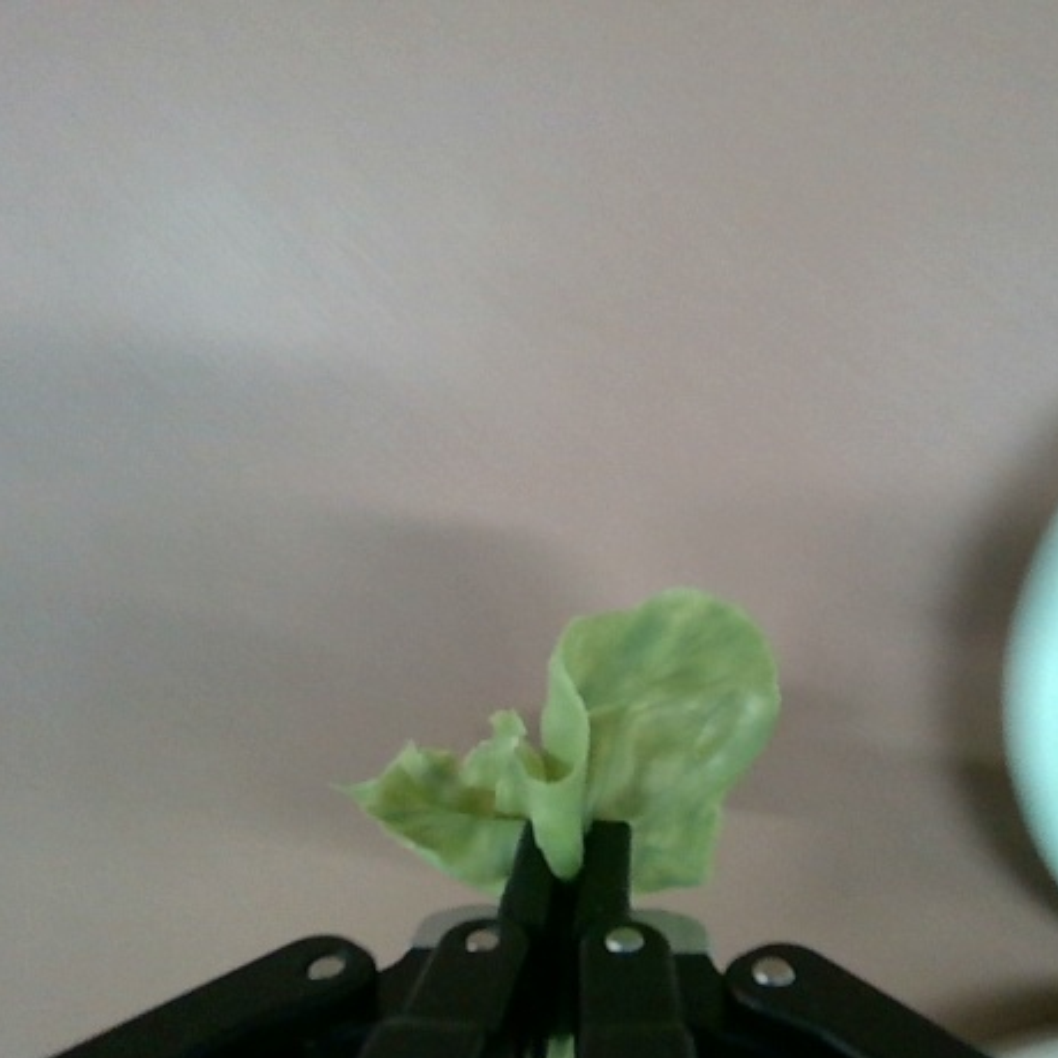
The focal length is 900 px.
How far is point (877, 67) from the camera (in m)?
0.23
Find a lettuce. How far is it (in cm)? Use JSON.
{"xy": [662, 704], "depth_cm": 16.4}
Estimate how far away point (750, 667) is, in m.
0.17
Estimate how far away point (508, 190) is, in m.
0.24
